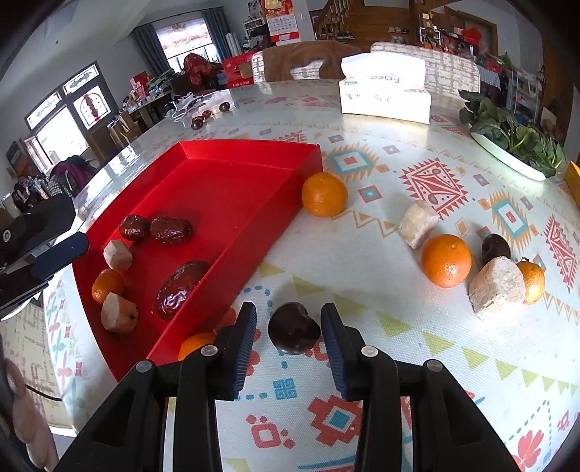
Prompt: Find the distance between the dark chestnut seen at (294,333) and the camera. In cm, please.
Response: 10.5cm, roughly.

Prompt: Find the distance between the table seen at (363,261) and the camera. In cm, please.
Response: 14.6cm, roughly.

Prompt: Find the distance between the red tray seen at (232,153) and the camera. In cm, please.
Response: 24.4cm, roughly.

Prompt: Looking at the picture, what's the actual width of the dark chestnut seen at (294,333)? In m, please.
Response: My estimate is 0.024m.

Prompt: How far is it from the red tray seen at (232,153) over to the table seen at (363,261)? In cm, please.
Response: approx 19.7cm

